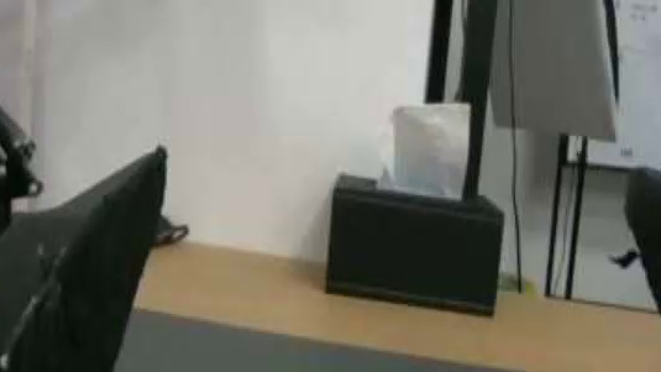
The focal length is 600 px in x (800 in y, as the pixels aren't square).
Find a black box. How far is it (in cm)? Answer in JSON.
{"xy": [399, 249], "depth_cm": 69.7}
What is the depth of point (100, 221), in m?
0.10
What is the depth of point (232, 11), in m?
0.81
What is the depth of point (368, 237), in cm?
69.6
